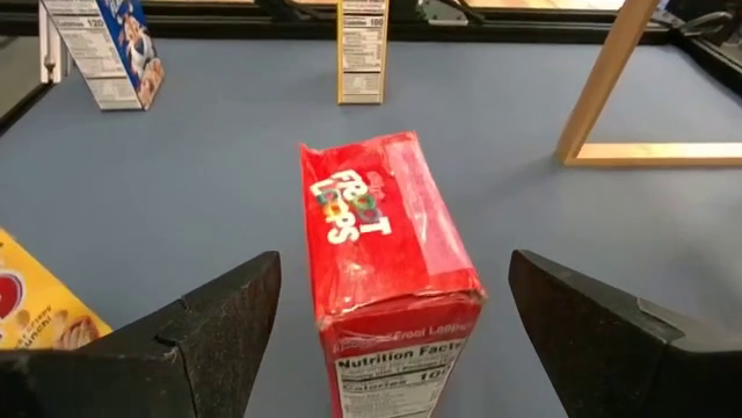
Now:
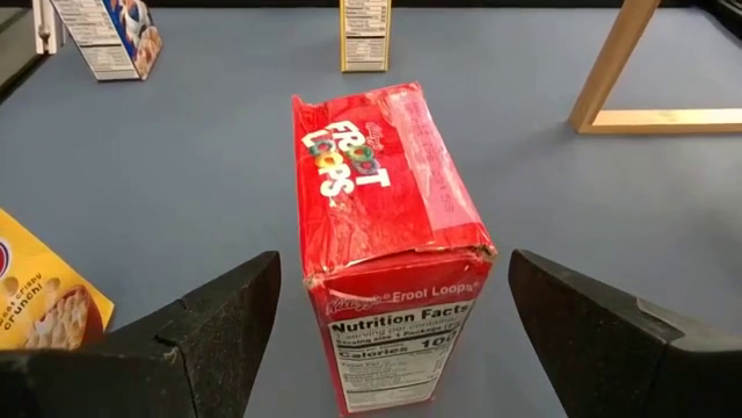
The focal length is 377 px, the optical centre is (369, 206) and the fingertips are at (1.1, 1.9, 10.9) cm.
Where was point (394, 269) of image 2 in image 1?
[396, 311]
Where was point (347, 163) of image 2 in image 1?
[352, 211]
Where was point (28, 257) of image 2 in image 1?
[39, 290]
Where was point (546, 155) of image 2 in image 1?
[533, 186]
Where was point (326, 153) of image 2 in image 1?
[332, 202]
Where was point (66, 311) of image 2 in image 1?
[72, 342]
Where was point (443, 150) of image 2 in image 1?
[438, 199]
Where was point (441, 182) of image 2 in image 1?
[436, 230]
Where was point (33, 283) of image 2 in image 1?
[43, 316]
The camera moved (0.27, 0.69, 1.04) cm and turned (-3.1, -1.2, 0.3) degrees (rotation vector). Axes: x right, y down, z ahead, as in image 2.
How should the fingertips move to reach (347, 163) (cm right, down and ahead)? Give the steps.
In image 1: (352, 211)
Lens distortion: small
With the camera's turn undone = (352, 211) rotated by (3.1, 1.2, -0.3) degrees = (360, 191)
Disparity in y = 191 − 163 = 28 px
Pixels from centre = 191 − 206 = -15 px
Depth = (focal length × move down − pixels from centre × move ahead) / disparity = (377 × 0.69 − (-15) × 1.04) / 28 = (260.13 − (-15.6)) / 28 = 275.73 / 28 = 9.8 cm
Right of the camera = (x − centre x) × depth / focal length = (347 − 369) × 9.8 / 377 = -0.6 cm
Down from the camera = (y − centre y) × depth / focal length = (163 − 206) × 9.8 / 377 = -1.1 cm
From the fingertips = (right, down, depth) − fingertips = (-0.6, -1.1, 9.8) − (1.1, 1.9, 10.9) = (-1.7, -3.0, -1.1) cm
Between the fingers? no
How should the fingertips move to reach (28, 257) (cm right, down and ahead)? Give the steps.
In image 1: (39, 290)
Lens distortion: small
With the camera's turn undone = (39, 290) rotated by (3.1, 1.2, -0.3) degrees = (56, 269)
Disparity in x = 56 − 28 = 28 px
Pixels from centre = 56 − 369 = -313 px
Depth = (focal length × move right − pixels from centre × move ahead) / disparity = (377 × 0.27 − (-313) × 1.04) / 28 = (101.79 − (-325.52)) / 28 = 427.31 / 28 = 15.3 cm
Right of the camera ≈ -14.1 cm
Down from the camera ≈ 2.1 cm
From the fingertips = (right, down, depth) − fingertips = (-14.1, 2.1, 15.3) − (1.1, 1.9, 10.9) = (-15.2, 0.2, 4.4) cm
Between the fingers? no
